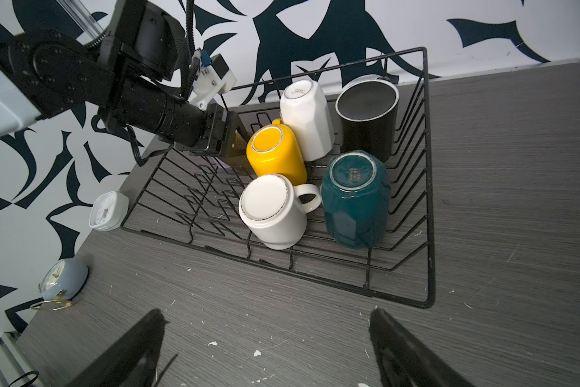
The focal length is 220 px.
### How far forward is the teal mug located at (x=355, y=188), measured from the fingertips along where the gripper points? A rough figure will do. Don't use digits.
Five inches.

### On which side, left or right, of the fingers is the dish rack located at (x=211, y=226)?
Left.

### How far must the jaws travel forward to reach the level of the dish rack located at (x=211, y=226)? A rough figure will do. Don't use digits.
Twelve inches.

